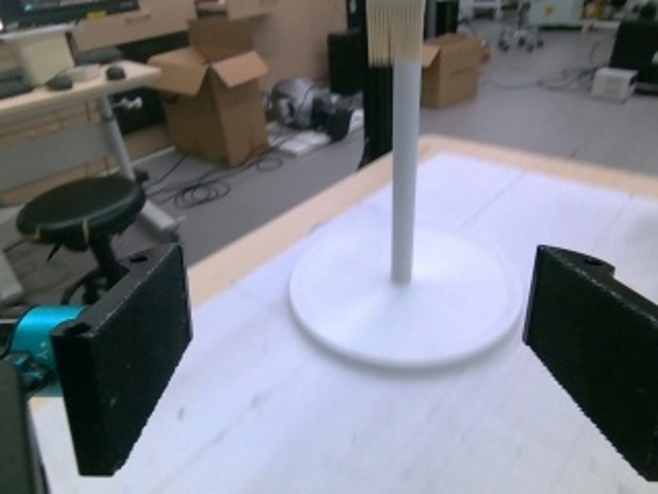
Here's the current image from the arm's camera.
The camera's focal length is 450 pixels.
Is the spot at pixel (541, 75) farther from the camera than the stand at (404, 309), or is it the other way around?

spot at pixel (541, 75)

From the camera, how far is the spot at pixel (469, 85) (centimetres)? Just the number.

293.4

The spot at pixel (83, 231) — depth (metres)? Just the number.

1.022

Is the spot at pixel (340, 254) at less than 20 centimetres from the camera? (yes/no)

No

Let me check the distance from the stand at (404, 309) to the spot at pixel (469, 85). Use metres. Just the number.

2.908

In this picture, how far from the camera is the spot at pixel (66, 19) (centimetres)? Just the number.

150.1

